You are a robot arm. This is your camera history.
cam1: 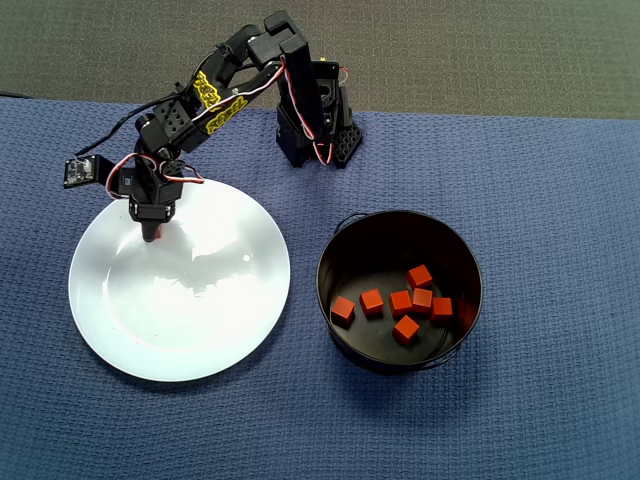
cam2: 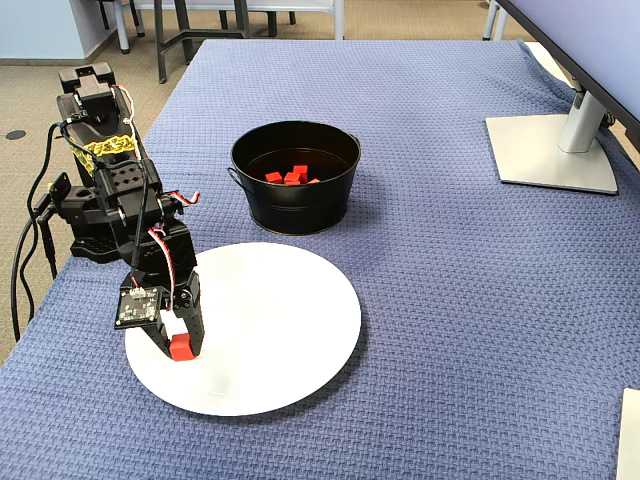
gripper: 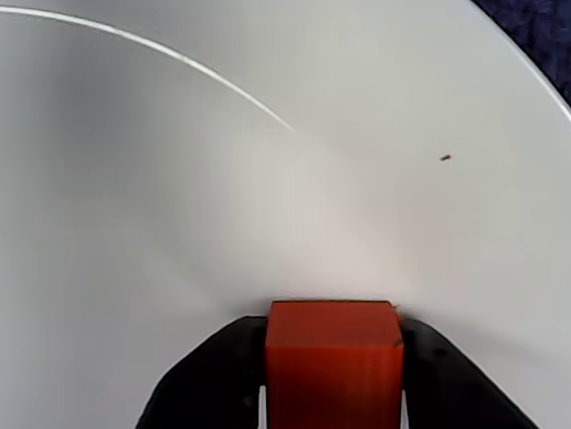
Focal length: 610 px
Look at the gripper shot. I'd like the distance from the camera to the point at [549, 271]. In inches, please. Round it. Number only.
4
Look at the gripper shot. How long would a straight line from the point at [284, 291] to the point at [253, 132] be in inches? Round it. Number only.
1
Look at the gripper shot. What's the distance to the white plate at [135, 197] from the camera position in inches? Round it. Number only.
4
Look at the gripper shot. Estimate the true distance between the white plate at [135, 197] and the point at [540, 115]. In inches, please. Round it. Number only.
3
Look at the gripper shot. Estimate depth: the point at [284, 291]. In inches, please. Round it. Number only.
4
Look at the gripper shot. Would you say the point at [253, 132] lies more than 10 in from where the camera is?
No.
